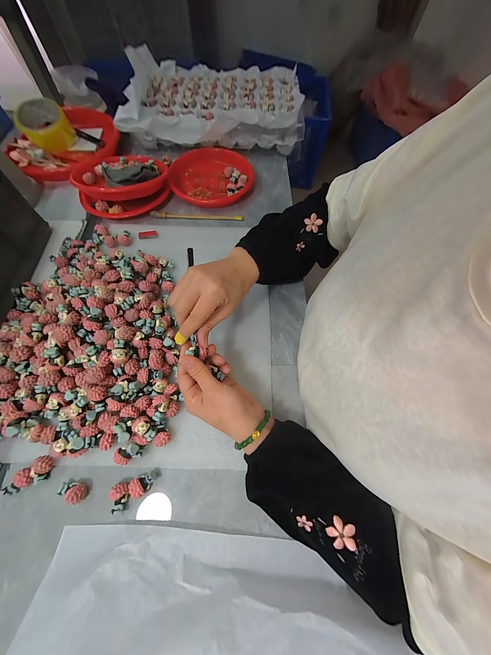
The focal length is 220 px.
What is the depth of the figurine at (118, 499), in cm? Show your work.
Edges: (120, 481), (120, 511)
Actual span across the line of sight: about 3.3 cm
Span in pixels = 511 - 481 = 30 px
Depth = focal length * actual span / span in pixels = 220 * 3.3 / 30 = 24.2 cm
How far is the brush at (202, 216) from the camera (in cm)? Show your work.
Edges: (150, 214), (243, 219)
Actual span across the line of sight: about 18.7 cm
Span in pixels = sqrt((243 - 150)^2 + (219 - 214)^2) = 93 px
Depth = focal length * actual span / span in pixels = 220 * 18.7 / 93 = 44.2 cm
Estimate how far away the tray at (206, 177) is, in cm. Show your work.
Edges: (168, 177), (255, 177)
Actual span across the line of sight: about 18.9 cm
Span in pixels = 255 - 168 = 87 px
Depth = focal length * actual span / span in pixels = 220 * 18.9 / 87 = 47.8 cm
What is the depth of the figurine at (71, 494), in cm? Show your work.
Edges: (58, 492), (89, 492)
Actual span across the line of sight: about 3.5 cm
Span in pixels = 89 - 58 = 31 px
Depth = focal length * actual span / span in pixels = 220 * 3.5 / 31 = 24.8 cm
